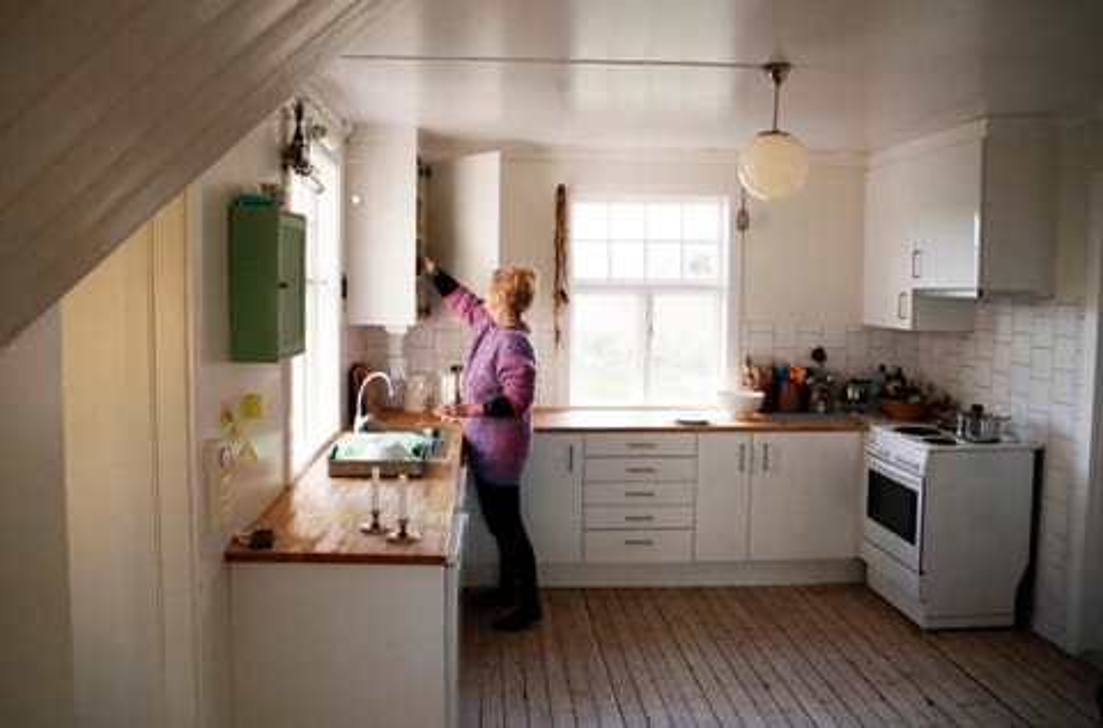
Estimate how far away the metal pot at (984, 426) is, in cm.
420.3
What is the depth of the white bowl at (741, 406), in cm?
484.0
